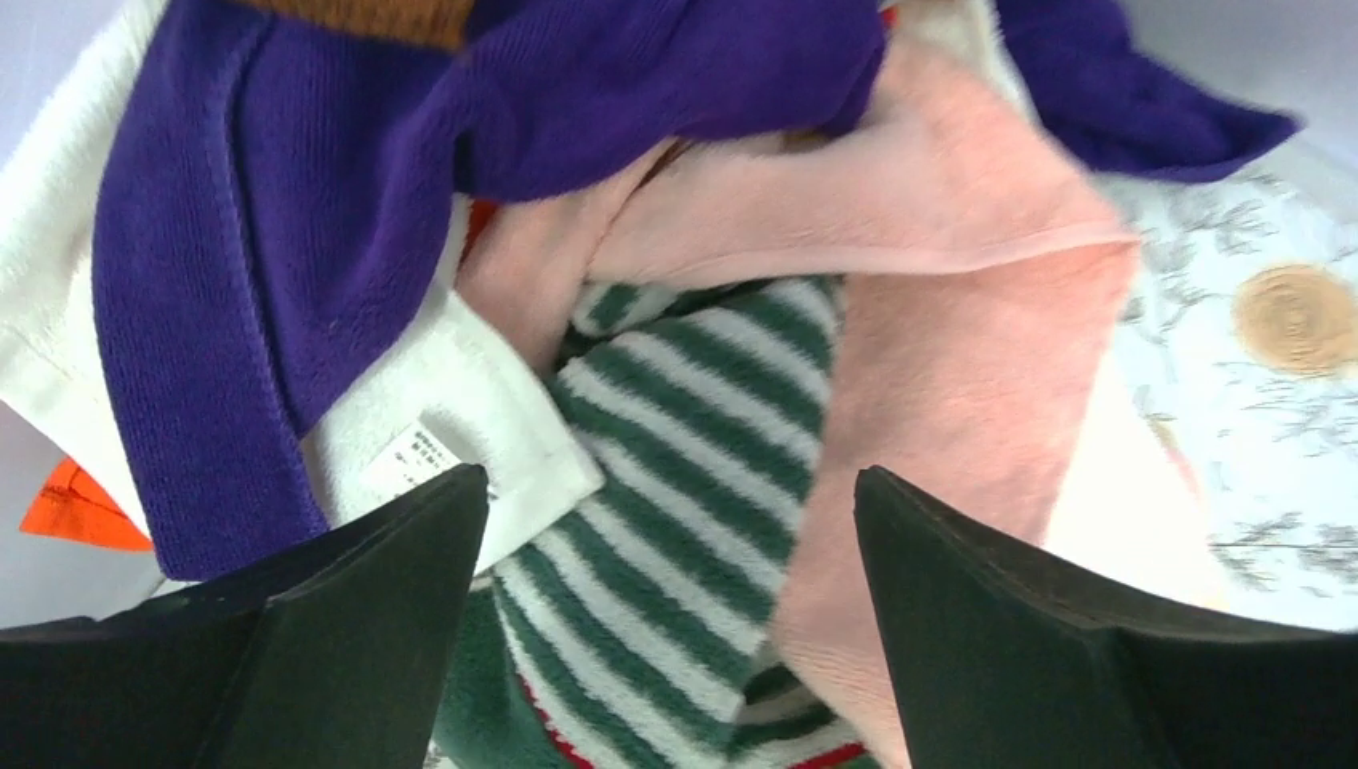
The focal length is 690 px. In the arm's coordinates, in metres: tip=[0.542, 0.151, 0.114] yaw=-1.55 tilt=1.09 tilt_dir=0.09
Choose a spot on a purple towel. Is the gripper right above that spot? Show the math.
Purple towel: pixel (303, 135)
Where the gripper would land: (682, 489)
Offset right in the image ≈ -0.070 m
Offset up in the image ≈ 0.066 m
Image right, in the arm's axes = (cos(yaw), sin(yaw)) = (cos(-1.55), sin(-1.55)) = (0.021, -1.000)
Image up, in the arm's axes = (-sin(yaw), cos(yaw)) = (1.000, 0.021)
Move = offset right * image right + offset up * image up = -0.070 * (0.021, -1.000) + 0.066 * (1.000, 0.021) = (0.065, 0.071) m
New position = tip + move = (0.542, 0.151) + (0.065, 0.071) = (0.607, 0.222) m
Distance to move = sqrt(0.065^2 + 0.071^2) = 0.096 m
Lined up (within 0.02 m)? 0.096 >= 0.02, so no
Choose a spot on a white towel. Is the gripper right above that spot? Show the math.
White towel: pixel (450, 396)
Where the gripper would land: (682, 489)
Offset right in the image ≈ -0.057 m
Offset up in the image ≈ 0.022 m
Image right, in the arm's axes = (cos(yaw), sin(yaw)) = (cos(-1.55), sin(-1.55)) = (0.021, -1.000)
Image up, in the arm's axes = (-sin(yaw), cos(yaw)) = (1.000, 0.021)
Move = offset right * image right + offset up * image up = -0.057 * (0.021, -1.000) + 0.022 * (1.000, 0.021) = (0.021, 0.057) m
New position = tip + move = (0.542, 0.151) + (0.021, 0.057) = (0.563, 0.208) m
Distance to move = sqrt(0.021^2 + 0.057^2) = 0.061 m
Lined up (within 0.02 m)? 0.061 >= 0.02, so no
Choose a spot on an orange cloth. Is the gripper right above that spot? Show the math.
Orange cloth: pixel (72, 513)
Where the gripper would land: (682, 489)
Offset right in the image ≈ -0.199 m
Offset up in the image ≈ -0.005 m
Image right, in the arm's axes = (cos(yaw), sin(yaw)) = (cos(-1.55), sin(-1.55)) = (0.021, -1.000)
Image up, in the arm's axes = (-sin(yaw), cos(yaw)) = (1.000, 0.021)
Move = offset right * image right + offset up * image up = -0.199 * (0.021, -1.000) + (-0.005) * (1.000, 0.021) = (-0.009, 0.199) m
New position = tip + move = (0.542, 0.151) + (-0.009, 0.199) = (0.533, 0.350) m
Distance to move = sqrt((-0.009)^2 + 0.199^2) = 0.199 m
Lined up (within 0.02 m)? 0.199 >= 0.02, so no
